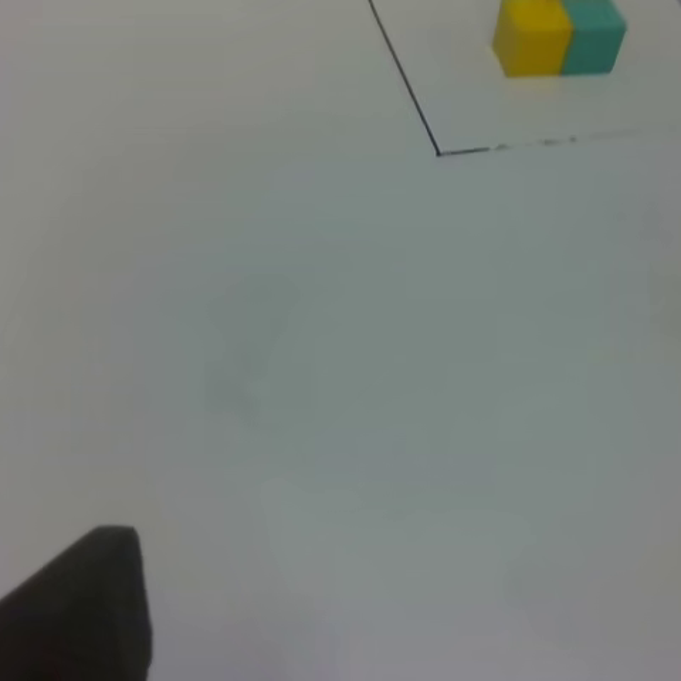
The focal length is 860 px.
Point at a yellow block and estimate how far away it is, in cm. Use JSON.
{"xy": [534, 34], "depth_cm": 55.1}
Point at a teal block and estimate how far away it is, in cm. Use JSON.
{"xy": [599, 27], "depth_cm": 55.7}
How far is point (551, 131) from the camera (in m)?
0.550
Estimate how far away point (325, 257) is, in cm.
46.9
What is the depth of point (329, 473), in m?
0.396
